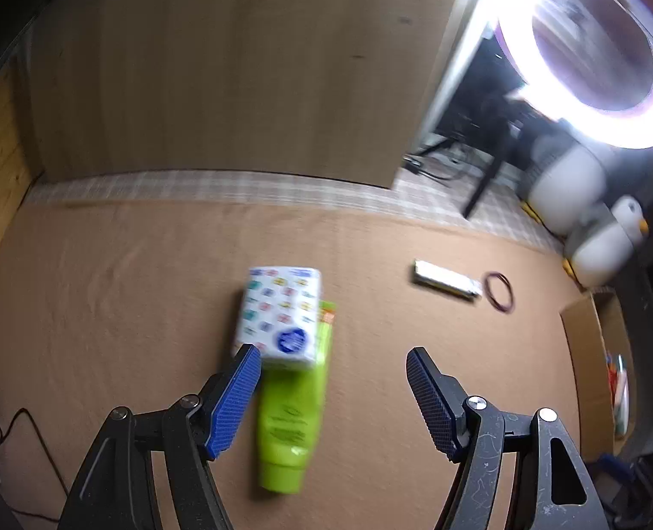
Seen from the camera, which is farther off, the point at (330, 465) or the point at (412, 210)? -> Looks like the point at (412, 210).
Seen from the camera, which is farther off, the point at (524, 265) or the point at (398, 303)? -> Looks like the point at (524, 265).
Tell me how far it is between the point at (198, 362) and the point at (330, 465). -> They're about 12.9 cm apart.
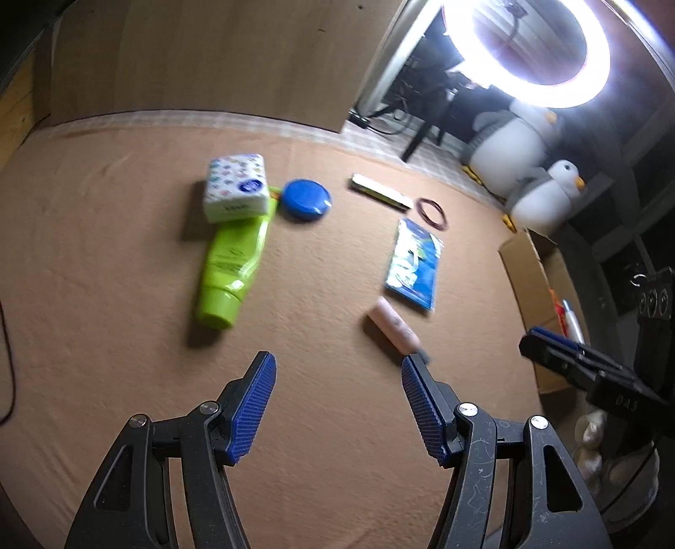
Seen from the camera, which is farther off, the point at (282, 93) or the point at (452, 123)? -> Looks like the point at (452, 123).
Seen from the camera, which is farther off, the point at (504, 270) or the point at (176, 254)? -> Looks like the point at (504, 270).
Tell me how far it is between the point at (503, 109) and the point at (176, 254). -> They're about 65.0 cm apart.
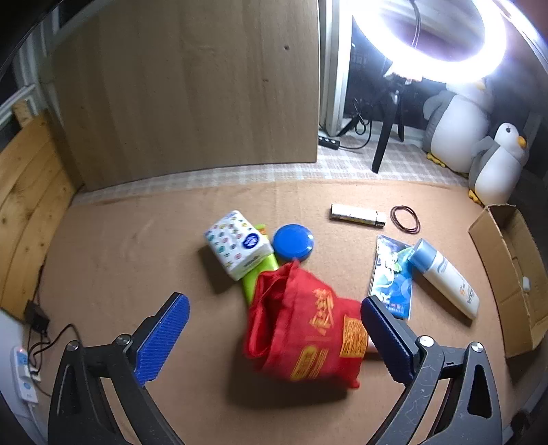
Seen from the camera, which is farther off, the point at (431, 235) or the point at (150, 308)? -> Looks like the point at (431, 235).
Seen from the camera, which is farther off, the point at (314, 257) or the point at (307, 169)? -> Looks like the point at (307, 169).
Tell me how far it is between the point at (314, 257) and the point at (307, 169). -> They're about 17.6 cm apart.
